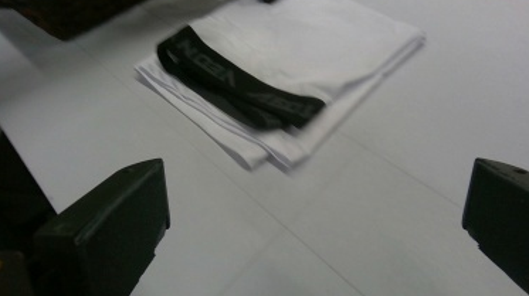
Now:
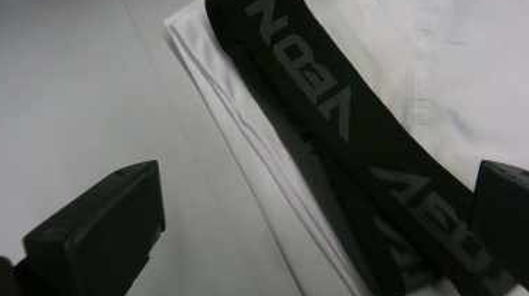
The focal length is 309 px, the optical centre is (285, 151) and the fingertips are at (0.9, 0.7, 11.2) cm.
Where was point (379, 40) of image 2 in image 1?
[242, 52]
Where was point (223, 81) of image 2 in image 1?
[172, 84]
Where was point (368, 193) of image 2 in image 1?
[247, 101]
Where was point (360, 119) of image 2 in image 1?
[239, 79]
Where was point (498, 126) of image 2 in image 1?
[301, 71]
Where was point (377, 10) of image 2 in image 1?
[239, 42]
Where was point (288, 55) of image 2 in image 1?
[200, 62]
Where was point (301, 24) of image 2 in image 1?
[203, 49]
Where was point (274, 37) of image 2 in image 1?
[192, 56]
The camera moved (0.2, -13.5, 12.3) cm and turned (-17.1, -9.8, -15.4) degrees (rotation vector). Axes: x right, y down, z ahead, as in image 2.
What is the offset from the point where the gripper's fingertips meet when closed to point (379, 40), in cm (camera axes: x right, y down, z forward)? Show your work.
Match in image 1: (242, 52)
Lens distortion: small
Corrected for the turn = (242, 52) rotated by (17.1, 9.8, 15.4) degrees = (338, -65)
Parallax in y = -65 − 40 = -105 px
Pixels from centre = -65 − 151 = -216 px
Depth = (focal length × move down − pixels from centre × move ahead) ÷ parallax = (309 × (-13.5) − (-216) × 12.3) ÷ (-105) = (-4171.5 − (-2656.8)) ÷ (-105) = -1514.7 ÷ (-105) = 14.4 cm
Right of the camera = (x − centre x) × depth ÷ focal length = (379 − 285) × 14.4 ÷ 309 = 4.4 cm
Down from the camera = (y − centre y) × depth ÷ focal length = (40 − 151) × 14.4 ÷ 309 = -5.2 cm
Offset = (right, down, depth) − fingertips = (4.4, -5.2, 14.4) − (0.9, 0.7, 11.2) = (3.5, -5.9, 3.2) cm
Would the fingertips close on that exact spot? no
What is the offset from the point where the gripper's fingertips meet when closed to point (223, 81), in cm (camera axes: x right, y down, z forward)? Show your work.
Match in image 1: (172, 84)
Lens distortion: small
Corrected for the turn = (172, 84) rotated by (17.1, 9.8, 15.4) degrees = (254, -41)
Parallax in y = -41 − 81 = -122 px
Pixels from centre = -41 − 151 = -192 px
Depth = (focal length × move down − pixels from centre × move ahead) ÷ parallax = (309 × (-13.5) − (-192) × 12.3) ÷ (-122) = (-4171.5 − (-2361.6)) ÷ (-122) = -1809.9 ÷ (-122) = 14.8 cm
Right of the camera = (x − centre x) × depth ÷ focal length = (223 − 285) × 14.8 ÷ 309 = -3.0 cm
Down from the camera = (y − centre y) × depth ÷ focal length = (81 − 151) × 14.8 ÷ 309 = -3.4 cm
Offset = (right, down, depth) − fingertips = (-3.0, -3.4, 14.8) − (0.9, 0.7, 11.2) = (-3.9, -4.1, 3.6) cm
Would the fingertips close on that exact spot? no
